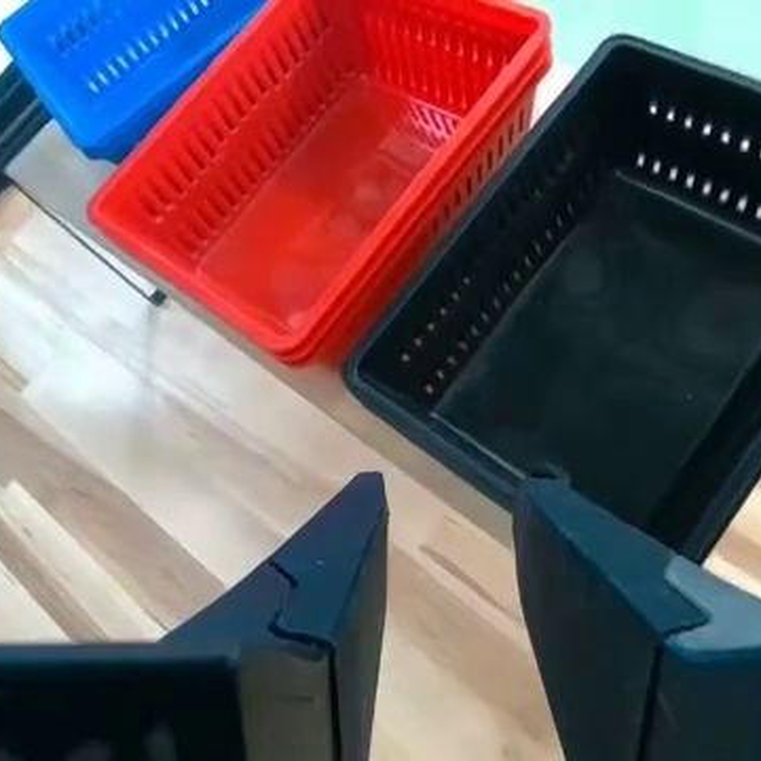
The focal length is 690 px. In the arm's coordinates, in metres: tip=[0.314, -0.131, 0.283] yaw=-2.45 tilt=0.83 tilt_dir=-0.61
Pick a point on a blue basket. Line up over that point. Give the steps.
Blue basket: at (110, 53)
Where the gripper would land: (561, 636)
Offset right in the picture ≈ -0.209 m
Offset up in the picture ≈ 0.304 m
Picture right, in the arm's axes = (cos(yaw), sin(yaw)) = (cos(-2.45), sin(-2.45)) = (-0.770, -0.638)
Picture up, in the arm's axes = (-sin(yaw), cos(yaw)) = (0.638, -0.770)
Move = offset right · picture right + offset up · picture up = -0.209 · (-0.770, -0.638) + 0.304 · (0.638, -0.770) = (0.355, -0.101) m
Target = tip + move = (0.314, -0.131) + (0.355, -0.101) = (0.669, -0.232) m
Distance to move = √(0.355² + (-0.101)²) = 0.369 m
Lined up before the move (within 0.02 m)? 0.369 ≥ 0.02, so no
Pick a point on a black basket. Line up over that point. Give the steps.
Black basket: at (603, 349)
Where the gripper would land: (561, 636)
Offset right in the picture ≈ 0.034 m
Offset up in the picture ≈ 0.088 m
Picture right, in the arm's axes = (cos(yaw), sin(yaw)) = (cos(-2.45), sin(-2.45)) = (-0.770, -0.638)
Picture up, in the arm's axes = (-sin(yaw), cos(yaw)) = (0.638, -0.770)
Move = offset right · picture right + offset up · picture up = 0.034 · (-0.770, -0.638) + 0.088 · (0.638, -0.770) = (0.030, -0.089) m
Target = tip + move = (0.314, -0.131) + (0.030, -0.089) = (0.344, -0.220) m
Distance to move = √(0.030² + (-0.089)²) = 0.094 m
Lined up before the move (within 0.02 m)? 0.094 ≥ 0.02, so no
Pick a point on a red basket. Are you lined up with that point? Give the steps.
Red basket: at (294, 187)
Where the gripper would land: (561, 636)
Offset right in the picture ≈ -0.092 m
Offset up in the picture ≈ 0.187 m
Picture right, in the arm's axes = (cos(yaw), sin(yaw)) = (cos(-2.45), sin(-2.45)) = (-0.770, -0.638)
Picture up, in the arm's axes = (-sin(yaw), cos(yaw)) = (0.638, -0.770)
Move = offset right · picture right + offset up · picture up = -0.092 · (-0.770, -0.638) + 0.187 · (0.638, -0.770) = (0.190, -0.085) m
Target = tip + move = (0.314, -0.131) + (0.190, -0.085) = (0.504, -0.216) m
Distance to move = √(0.190² + (-0.085)²) = 0.208 m
Lined up (within 0.02 m)? 0.208 ≥ 0.02, so no
